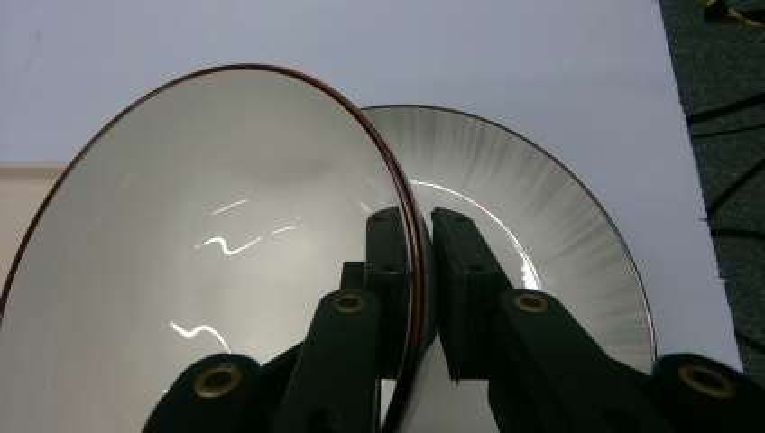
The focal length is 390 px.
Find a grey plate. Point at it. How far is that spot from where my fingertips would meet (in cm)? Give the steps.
Where the fingertips would meet: at (412, 239), depth ≈ 11.2 cm
Grey plate: at (531, 208), depth ≈ 16.1 cm
Forward = object depth - fingertip depth = 16.1 - 11.2 = 4.9 cm
Right of the fingertips ≈ 5.2 cm
Down from the fingertips ≈ -1.0 cm
Distance = √(forward² + right² + down²) = √(4.9² + 5.2² + (-1.0)²) = 7.2 cm
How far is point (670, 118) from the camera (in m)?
0.17
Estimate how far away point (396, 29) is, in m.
0.23
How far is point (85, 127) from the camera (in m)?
0.26
